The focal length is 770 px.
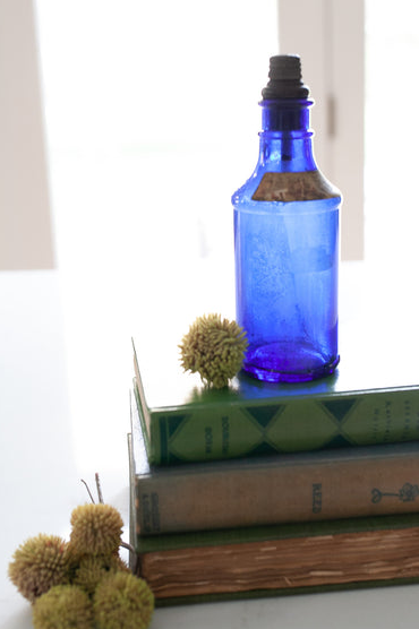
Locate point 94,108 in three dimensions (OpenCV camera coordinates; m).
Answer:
(-0.40, -0.72, 2.66)

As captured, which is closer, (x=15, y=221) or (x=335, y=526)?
(x=335, y=526)

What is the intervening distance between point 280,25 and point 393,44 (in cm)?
39

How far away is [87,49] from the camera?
8.36 feet

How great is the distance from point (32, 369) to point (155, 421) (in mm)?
550

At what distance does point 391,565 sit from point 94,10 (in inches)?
92.7

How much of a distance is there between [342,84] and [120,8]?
0.78 m

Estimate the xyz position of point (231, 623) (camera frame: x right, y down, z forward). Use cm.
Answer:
(1, 20, 51)

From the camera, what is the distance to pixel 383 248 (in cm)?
280

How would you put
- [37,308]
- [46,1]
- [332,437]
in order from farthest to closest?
[46,1], [37,308], [332,437]

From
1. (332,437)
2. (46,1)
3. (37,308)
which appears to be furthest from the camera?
(46,1)

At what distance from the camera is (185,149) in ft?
8.92

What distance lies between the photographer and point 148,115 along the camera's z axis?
2671 millimetres

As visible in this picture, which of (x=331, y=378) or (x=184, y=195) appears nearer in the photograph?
(x=331, y=378)

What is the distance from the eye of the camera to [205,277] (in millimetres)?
1437

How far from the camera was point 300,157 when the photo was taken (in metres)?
0.56

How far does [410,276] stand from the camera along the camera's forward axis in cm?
138

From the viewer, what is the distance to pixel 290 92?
0.53 metres

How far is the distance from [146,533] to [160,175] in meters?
2.37

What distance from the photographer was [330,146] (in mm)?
2510

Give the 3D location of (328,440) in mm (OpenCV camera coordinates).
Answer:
(82, 86, 531)

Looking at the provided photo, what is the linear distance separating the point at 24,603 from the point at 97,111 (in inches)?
91.2
